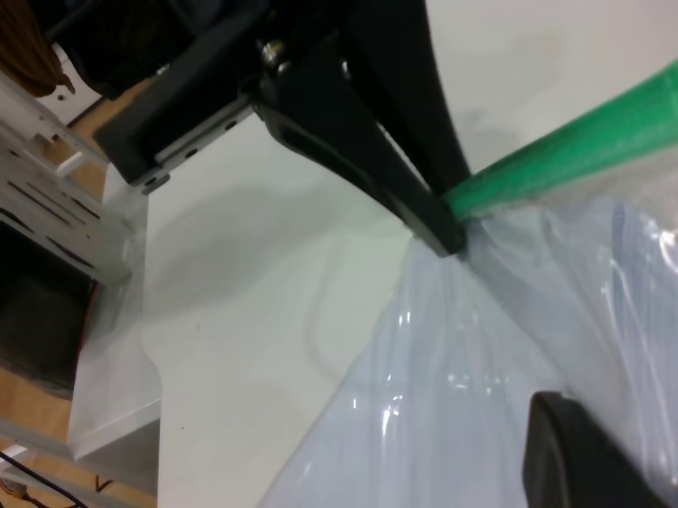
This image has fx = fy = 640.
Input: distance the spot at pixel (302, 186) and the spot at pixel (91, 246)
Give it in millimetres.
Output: 631 mm
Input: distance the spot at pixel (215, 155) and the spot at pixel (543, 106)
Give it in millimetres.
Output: 290 mm
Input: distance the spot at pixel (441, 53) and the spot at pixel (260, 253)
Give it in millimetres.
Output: 198 mm
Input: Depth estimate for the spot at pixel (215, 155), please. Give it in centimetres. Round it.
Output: 57 cm
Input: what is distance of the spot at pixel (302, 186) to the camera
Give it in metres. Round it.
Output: 0.48 m
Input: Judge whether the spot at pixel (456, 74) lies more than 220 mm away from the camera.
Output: yes
